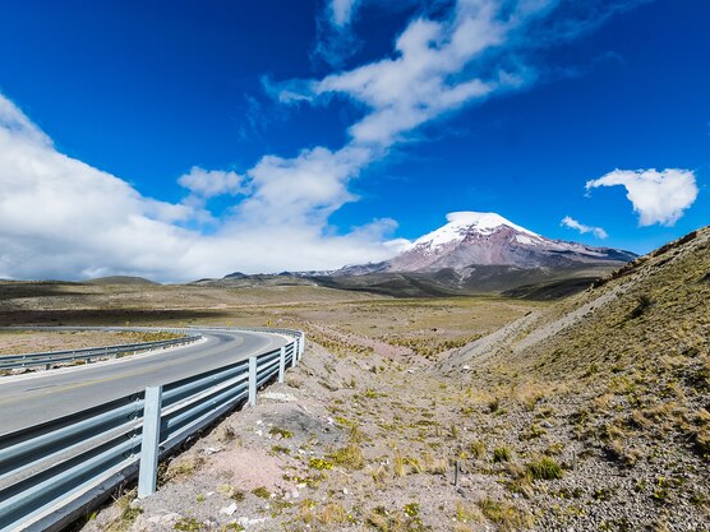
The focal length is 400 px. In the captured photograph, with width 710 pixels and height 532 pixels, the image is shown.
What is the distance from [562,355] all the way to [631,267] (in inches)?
718

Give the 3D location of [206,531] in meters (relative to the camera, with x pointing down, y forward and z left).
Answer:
(3.59, 5.47, 2.00)

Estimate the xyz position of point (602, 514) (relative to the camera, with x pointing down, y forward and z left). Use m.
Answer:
(4.15, 6.66, -4.11)

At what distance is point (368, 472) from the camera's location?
8764mm

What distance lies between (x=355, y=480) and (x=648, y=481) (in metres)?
5.41

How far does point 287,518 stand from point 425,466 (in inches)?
182

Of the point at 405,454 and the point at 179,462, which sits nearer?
the point at 179,462

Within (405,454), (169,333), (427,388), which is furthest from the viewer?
(169,333)

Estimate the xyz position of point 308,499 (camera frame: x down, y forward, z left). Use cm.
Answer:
(403, 696, 80)

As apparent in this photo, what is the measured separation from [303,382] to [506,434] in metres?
7.99

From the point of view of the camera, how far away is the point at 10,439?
3.93 m

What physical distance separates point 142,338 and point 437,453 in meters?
43.9

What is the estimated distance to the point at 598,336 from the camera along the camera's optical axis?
73.0 ft

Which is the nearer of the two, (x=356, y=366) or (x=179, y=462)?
(x=179, y=462)

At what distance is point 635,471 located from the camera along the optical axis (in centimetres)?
774

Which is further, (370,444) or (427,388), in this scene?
(427,388)

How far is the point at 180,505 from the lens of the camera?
587cm

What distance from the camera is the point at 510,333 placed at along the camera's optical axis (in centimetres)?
3485

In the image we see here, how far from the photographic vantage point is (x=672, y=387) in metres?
11.0

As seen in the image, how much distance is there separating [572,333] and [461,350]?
1100 cm

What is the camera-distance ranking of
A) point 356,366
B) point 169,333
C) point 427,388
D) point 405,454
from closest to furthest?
point 405,454 < point 427,388 < point 356,366 < point 169,333

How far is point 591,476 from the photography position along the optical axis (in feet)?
26.6

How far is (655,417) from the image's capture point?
9.60 metres
